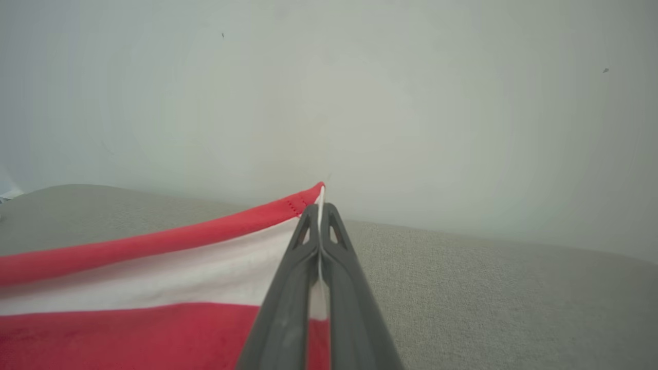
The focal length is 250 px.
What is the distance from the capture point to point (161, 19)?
0.467 m

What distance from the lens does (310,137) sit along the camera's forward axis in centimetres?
50.1

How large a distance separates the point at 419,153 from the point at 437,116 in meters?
0.068

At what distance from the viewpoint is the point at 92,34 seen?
0.512 metres

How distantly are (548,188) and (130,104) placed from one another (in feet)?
2.864

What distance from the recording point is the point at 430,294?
241 mm

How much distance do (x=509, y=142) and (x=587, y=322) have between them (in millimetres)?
298

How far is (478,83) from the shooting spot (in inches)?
15.27

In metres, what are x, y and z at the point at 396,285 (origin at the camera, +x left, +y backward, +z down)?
(-0.065, -0.251, 0.081)

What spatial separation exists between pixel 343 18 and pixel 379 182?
28.5 centimetres

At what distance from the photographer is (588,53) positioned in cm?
33.1

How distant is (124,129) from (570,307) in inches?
33.98

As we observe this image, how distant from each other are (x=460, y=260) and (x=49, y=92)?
98.7 centimetres

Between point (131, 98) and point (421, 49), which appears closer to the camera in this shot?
point (421, 49)

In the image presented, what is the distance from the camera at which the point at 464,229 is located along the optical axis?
1.647ft

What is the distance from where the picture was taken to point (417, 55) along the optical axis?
39.3 cm

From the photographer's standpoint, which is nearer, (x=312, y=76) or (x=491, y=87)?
(x=491, y=87)

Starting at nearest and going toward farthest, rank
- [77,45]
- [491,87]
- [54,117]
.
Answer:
[491,87]
[77,45]
[54,117]

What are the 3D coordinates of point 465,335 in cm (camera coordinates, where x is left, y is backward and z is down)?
(-10.9, -20.1, 10.6)

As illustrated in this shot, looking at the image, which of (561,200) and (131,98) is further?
(131,98)

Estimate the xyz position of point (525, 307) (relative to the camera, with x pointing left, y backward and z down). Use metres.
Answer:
(-0.179, -0.227, 0.095)

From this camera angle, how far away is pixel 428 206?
1.645 ft

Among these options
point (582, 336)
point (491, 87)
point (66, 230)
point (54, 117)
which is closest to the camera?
point (582, 336)
